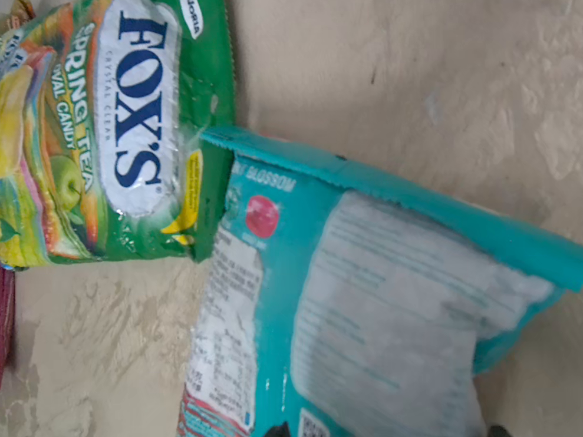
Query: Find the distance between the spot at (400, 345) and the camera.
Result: 85 millimetres
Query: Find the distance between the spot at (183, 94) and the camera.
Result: 186 millimetres
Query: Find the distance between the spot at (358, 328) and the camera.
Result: 93 millimetres
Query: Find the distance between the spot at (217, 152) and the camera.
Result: 171 millimetres
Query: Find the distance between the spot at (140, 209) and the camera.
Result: 182 millimetres
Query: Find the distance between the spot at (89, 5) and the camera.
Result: 220 millimetres
